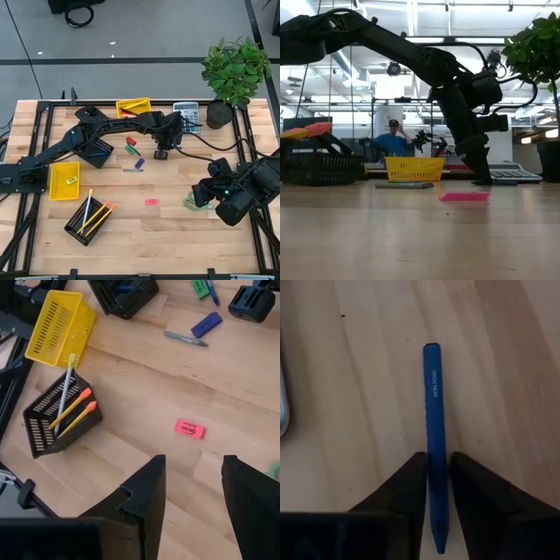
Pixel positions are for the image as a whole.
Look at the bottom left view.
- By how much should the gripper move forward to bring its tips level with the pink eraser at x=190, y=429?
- 265 mm
